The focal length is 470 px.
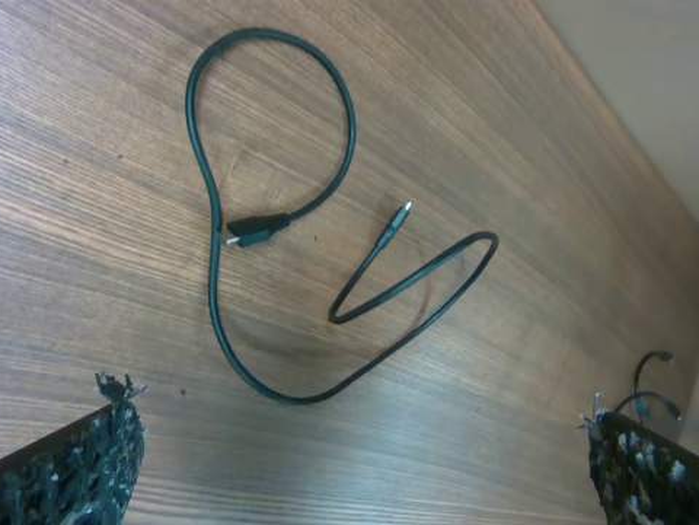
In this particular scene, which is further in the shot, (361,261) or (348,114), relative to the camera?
(361,261)

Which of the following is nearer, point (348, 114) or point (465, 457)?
point (348, 114)

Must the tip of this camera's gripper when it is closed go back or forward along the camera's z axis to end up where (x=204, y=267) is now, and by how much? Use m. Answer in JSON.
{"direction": "forward", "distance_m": 0.222}

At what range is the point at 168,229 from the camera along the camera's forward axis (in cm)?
30.1

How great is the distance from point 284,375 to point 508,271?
0.268m

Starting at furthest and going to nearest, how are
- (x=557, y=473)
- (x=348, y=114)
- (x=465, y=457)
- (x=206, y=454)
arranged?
1. (x=557, y=473)
2. (x=465, y=457)
3. (x=348, y=114)
4. (x=206, y=454)

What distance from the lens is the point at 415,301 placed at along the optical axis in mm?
425

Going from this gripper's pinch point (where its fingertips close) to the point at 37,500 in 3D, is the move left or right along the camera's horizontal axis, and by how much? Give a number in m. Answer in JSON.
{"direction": "left", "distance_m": 0.048}

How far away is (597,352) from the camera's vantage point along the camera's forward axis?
62.2 centimetres

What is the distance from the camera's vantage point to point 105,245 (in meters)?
0.283

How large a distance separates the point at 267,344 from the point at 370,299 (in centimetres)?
9.6

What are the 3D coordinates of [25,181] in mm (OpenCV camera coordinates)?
(-172, -43, 258)

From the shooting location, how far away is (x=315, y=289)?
0.366m

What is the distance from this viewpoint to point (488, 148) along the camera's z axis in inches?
17.88

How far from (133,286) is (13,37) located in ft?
0.469

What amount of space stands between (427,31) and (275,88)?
15.3 cm

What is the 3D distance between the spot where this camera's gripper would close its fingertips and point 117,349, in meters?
0.246

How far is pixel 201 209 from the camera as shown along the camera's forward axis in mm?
311

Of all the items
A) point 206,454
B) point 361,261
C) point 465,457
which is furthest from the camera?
point 465,457

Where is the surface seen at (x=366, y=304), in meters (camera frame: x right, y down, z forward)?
(0.014, 0.034, 0.393)

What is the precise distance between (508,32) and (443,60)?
0.314ft

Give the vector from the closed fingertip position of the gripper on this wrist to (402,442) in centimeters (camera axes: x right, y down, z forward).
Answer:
(4.6, 13.4, 34.3)

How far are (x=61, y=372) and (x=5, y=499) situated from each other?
25.0 centimetres

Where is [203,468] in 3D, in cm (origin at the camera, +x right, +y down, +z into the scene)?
(-10.2, 14.4, 33.3)

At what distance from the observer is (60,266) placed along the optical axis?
272 mm

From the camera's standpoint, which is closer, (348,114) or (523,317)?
(348,114)

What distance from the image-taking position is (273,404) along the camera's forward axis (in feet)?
1.173
